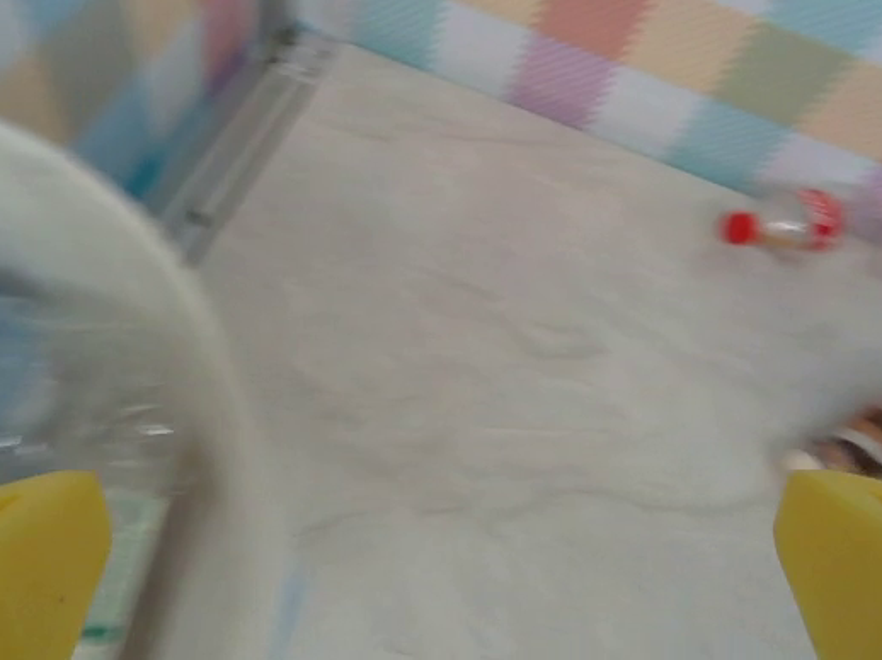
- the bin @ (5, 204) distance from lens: 0.213 metres
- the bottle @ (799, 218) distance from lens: 0.595 metres
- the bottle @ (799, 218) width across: 0.057 metres
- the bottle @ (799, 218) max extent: 0.103 metres
